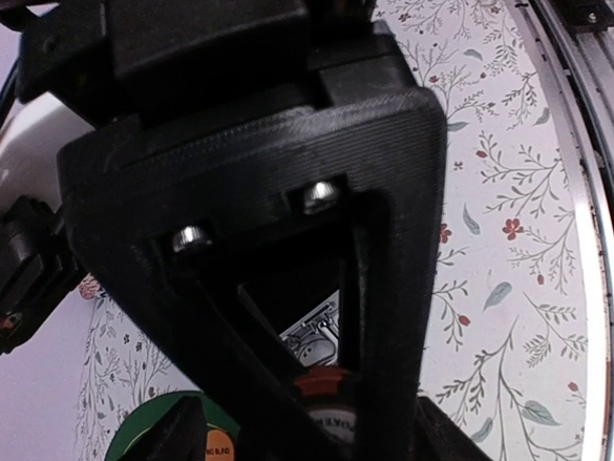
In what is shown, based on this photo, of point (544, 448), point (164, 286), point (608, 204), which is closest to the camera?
point (164, 286)

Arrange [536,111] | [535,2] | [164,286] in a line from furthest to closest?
[535,2] > [536,111] > [164,286]

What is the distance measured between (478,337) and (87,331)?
615 millimetres

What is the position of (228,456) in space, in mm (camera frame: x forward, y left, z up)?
(311, 80, -232)

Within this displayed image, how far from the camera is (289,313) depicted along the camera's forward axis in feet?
0.992

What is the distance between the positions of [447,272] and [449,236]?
0.105 ft

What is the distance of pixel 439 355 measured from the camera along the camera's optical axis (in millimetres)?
259

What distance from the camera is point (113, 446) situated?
1.338ft

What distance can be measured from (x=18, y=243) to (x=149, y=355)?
431 millimetres

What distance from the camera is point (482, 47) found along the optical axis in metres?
0.343

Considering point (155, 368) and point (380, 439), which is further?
point (155, 368)

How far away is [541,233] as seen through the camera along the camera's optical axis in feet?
0.817

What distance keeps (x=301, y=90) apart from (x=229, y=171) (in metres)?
0.016

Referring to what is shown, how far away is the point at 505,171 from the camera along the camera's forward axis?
0.931 ft

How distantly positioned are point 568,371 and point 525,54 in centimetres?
32.0

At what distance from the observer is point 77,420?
0.482 m

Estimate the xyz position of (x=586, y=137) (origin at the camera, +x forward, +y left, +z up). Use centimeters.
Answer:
(25.2, -25.6, 8.6)

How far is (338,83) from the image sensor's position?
0.050 m

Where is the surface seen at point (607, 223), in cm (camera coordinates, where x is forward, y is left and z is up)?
(22.1, -24.5, 0.7)

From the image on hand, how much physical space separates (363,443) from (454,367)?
22.2 centimetres

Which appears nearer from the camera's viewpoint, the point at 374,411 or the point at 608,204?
the point at 374,411

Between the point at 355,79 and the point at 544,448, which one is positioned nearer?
the point at 355,79

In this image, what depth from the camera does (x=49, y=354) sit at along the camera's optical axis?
476mm
